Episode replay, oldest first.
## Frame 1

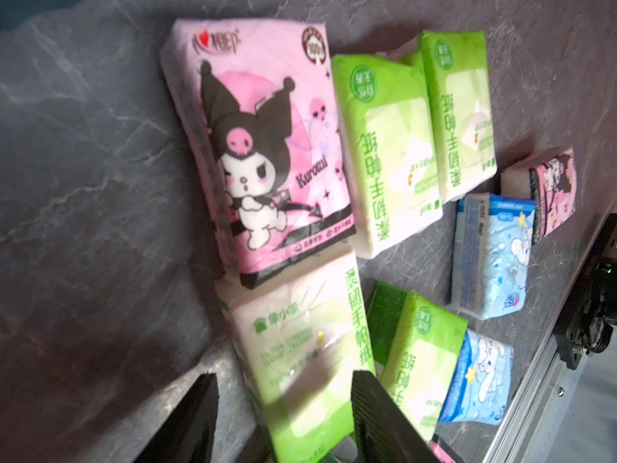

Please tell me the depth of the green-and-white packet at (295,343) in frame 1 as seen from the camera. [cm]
about 9 centimeters
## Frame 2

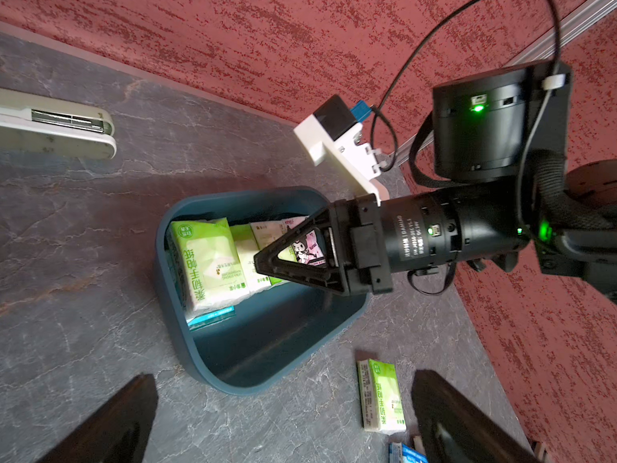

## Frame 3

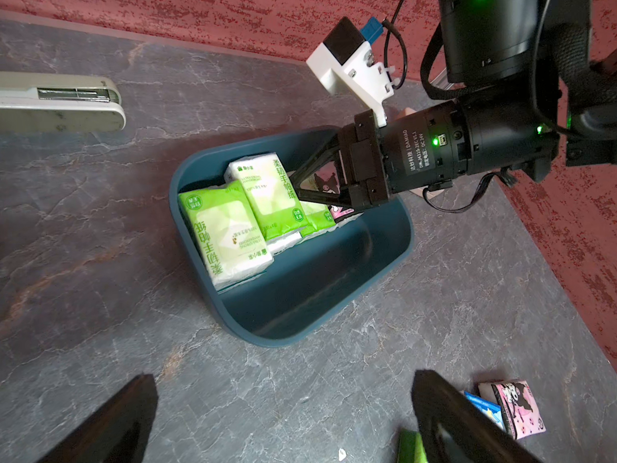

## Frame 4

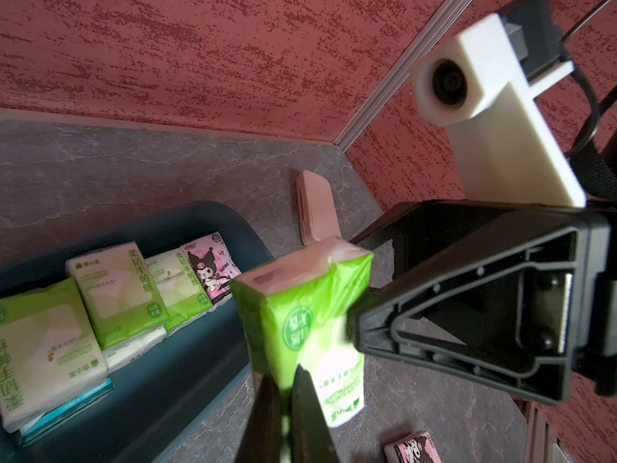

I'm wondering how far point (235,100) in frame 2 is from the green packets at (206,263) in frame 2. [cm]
about 35 centimeters
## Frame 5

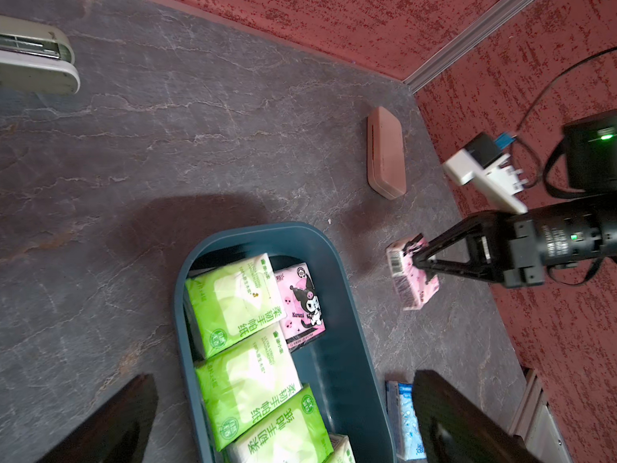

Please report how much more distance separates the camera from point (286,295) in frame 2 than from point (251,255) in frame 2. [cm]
about 5 centimeters
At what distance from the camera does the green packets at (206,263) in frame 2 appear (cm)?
about 22 centimeters
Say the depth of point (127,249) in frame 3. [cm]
about 22 centimeters
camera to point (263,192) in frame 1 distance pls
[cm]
about 8 centimeters
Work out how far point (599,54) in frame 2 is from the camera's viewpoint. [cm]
about 59 centimeters
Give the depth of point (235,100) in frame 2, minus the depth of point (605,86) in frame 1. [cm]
13 centimeters
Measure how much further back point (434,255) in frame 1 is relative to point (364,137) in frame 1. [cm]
about 8 centimeters
